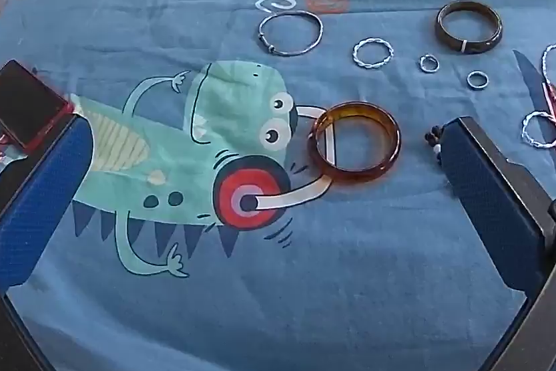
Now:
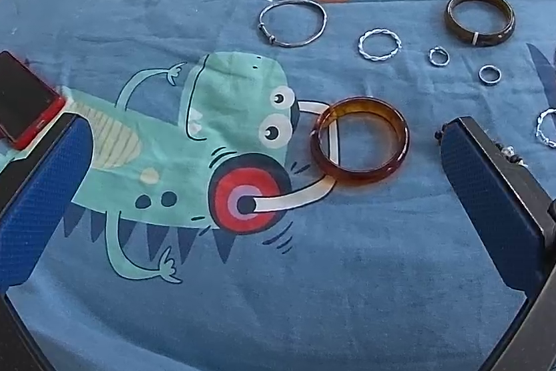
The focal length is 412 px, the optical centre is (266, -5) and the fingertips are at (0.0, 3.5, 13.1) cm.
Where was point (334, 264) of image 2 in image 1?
[332, 257]
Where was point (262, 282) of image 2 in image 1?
[265, 275]
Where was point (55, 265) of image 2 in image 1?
[68, 264]
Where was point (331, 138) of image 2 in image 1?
[327, 141]
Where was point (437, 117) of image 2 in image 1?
[427, 120]
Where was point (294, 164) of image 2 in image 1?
[293, 165]
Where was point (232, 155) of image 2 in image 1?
[235, 157]
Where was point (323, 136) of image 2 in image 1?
[320, 138]
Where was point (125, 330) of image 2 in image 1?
[136, 325]
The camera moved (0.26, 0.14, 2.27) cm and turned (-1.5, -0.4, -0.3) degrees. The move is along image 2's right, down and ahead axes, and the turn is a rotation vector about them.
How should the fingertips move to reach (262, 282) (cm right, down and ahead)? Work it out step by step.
Match in image 1: (265, 275)
Lens distortion: too large to triangulate
Depth ≈ 22.2 cm
Right of the camera ≈ -0.3 cm
Down from the camera ≈ 18.7 cm
From the fingertips = (right, down, depth) − fingertips = (-0.3, 18.7, 22.2) − (0.0, 3.5, 13.1) = (-0.3, 15.2, 9.1) cm
Is that point where the fingertips would close? no
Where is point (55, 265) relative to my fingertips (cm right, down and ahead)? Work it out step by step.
Match in image 1: (68, 264)
Lens distortion: too large to triangulate
Depth ≈ 23.7 cm
Right of the camera ≈ -16.4 cm
Down from the camera ≈ 20.9 cm
From the fingertips = (right, down, depth) − fingertips = (-16.4, 20.9, 23.7) − (0.0, 3.5, 13.1) = (-16.4, 17.4, 10.6) cm
Is that point where the fingertips would close? no
